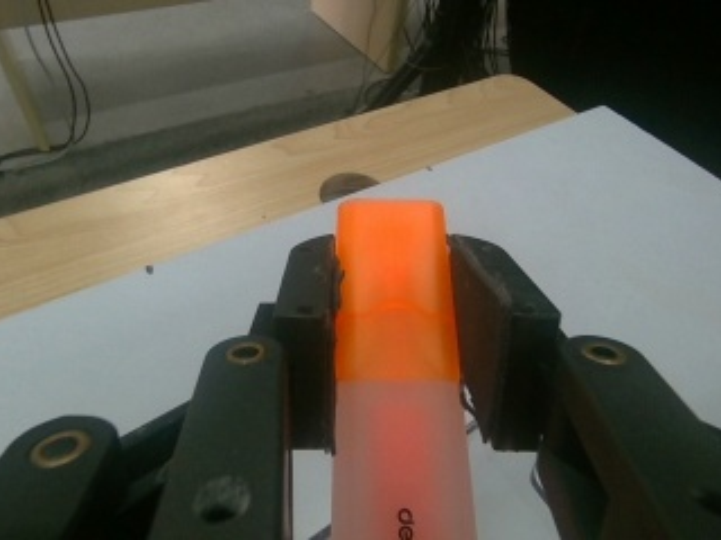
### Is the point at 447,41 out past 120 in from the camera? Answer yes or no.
no

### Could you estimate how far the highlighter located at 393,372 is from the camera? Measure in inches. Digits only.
3.1

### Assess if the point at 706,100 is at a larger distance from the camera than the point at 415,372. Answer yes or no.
yes

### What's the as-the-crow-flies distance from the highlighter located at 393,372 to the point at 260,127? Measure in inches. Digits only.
61.0

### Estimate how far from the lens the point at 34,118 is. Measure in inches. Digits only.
51.5

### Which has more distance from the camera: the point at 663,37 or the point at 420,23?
point at 420,23

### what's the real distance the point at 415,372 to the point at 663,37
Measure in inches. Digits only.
37.6

